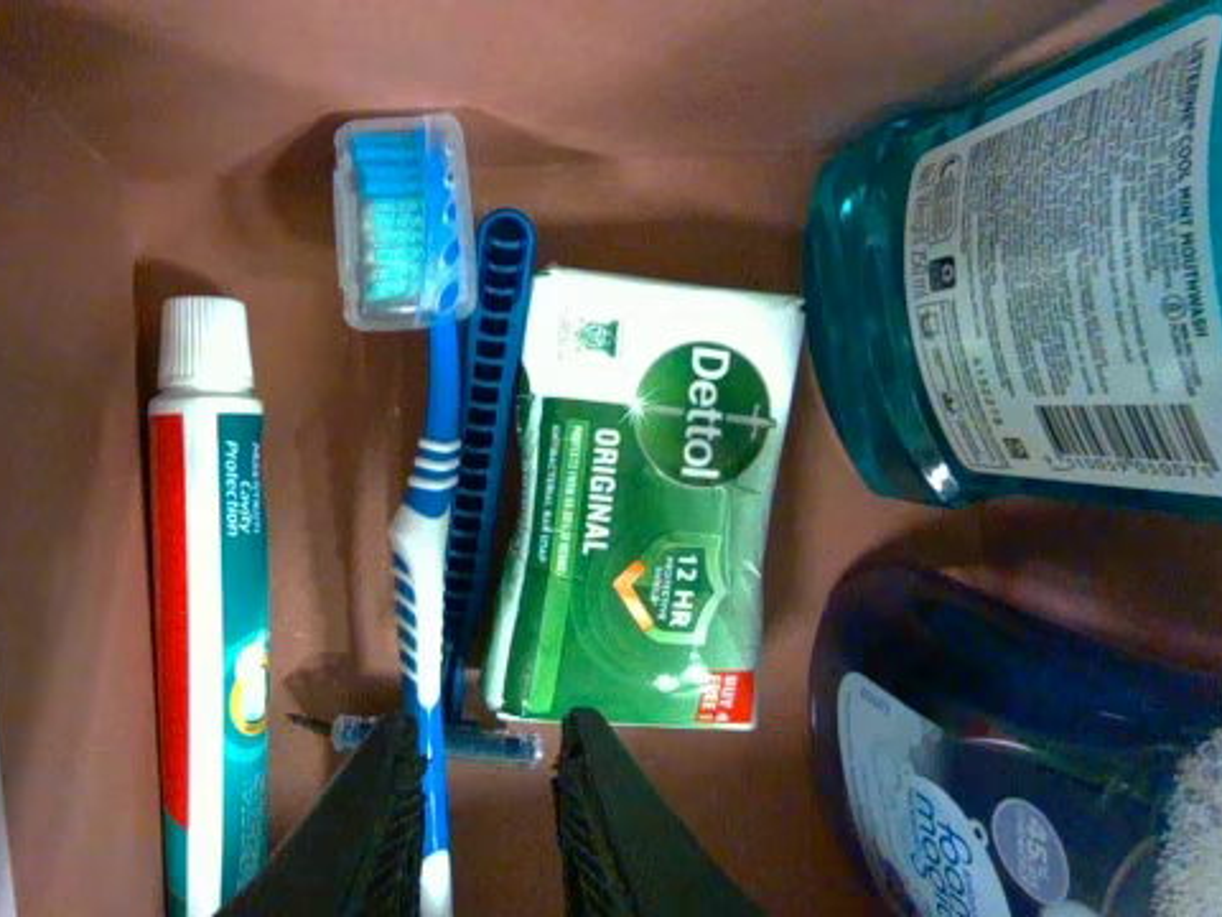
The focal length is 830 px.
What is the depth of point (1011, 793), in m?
0.13
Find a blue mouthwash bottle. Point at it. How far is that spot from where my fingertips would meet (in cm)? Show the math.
Where the fingertips would meet: pixel (490, 753), depth ≈ 9.5 cm
Blue mouthwash bottle: pixel (1060, 227), depth ≈ 11.5 cm
Forward = object depth - fingertip depth = 11.5 - 9.5 = 2.0 cm
Right of the fingertips ≈ 8.0 cm
Down from the fingertips ≈ -6.6 cm
Distance = √(forward² + right² + down²) = √(2.0² + 8.0² + (-6.6)²) = 10.6 cm
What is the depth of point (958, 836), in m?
0.14
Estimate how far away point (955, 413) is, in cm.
14.8
